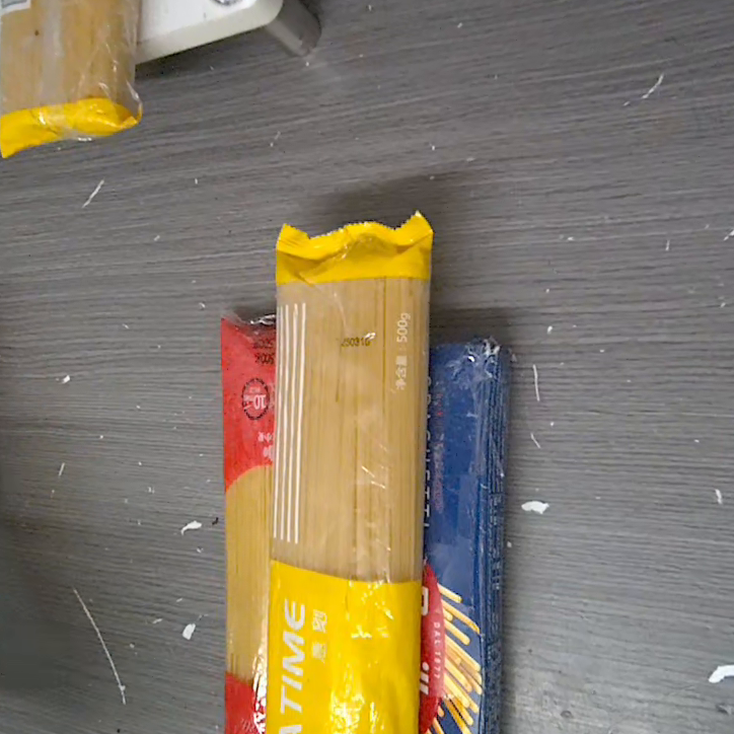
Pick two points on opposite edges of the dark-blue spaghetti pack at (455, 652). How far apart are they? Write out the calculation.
Real size ~ 3.7 cm
Edges: (423, 651), (501, 654)
Size in the image = sqrt((501 - 423)**2 + (654 - 651)**2) = 78 px
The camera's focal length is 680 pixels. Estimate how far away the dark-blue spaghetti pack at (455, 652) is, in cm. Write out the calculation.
Distance = focal length * real size / size in the image = 680 * 3.7 / 78 = 32.3 cm
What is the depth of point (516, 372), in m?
0.345
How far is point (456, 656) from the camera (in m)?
0.326
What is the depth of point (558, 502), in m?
0.337
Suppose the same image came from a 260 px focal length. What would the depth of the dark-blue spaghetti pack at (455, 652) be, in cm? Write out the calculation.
Distance = focal length * real size / size in the image = 260 * 3.7 / 78 = 12.3 cm
